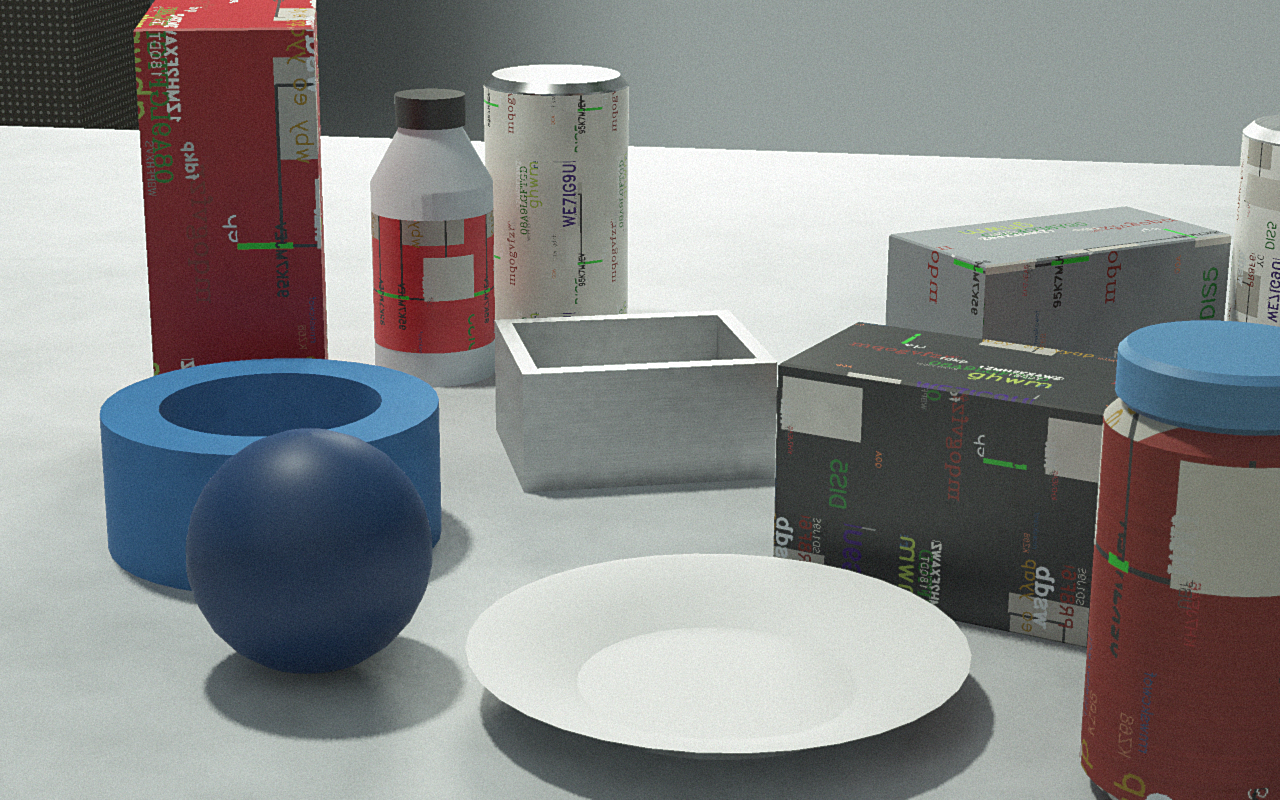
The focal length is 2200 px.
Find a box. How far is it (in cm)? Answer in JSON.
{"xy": [232, 181], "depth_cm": 81.2}
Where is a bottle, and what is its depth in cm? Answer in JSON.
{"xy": [433, 245], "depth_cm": 93.0}
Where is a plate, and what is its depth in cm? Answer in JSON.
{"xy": [718, 654], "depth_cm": 66.2}
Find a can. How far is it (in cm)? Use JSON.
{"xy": [558, 190], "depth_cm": 98.3}
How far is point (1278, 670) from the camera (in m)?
0.547
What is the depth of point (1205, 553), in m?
0.538
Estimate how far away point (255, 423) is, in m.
0.797
